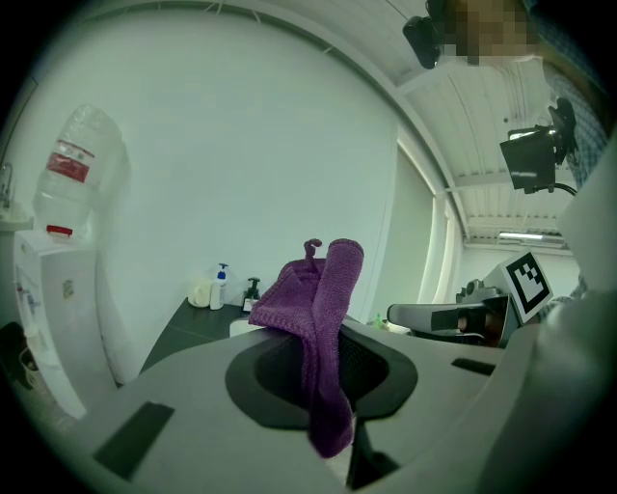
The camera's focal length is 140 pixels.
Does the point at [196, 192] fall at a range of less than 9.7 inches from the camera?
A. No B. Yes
A.

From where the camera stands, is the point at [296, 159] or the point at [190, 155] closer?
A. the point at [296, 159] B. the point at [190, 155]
B.

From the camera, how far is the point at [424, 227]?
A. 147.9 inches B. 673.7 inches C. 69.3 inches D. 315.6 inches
C.

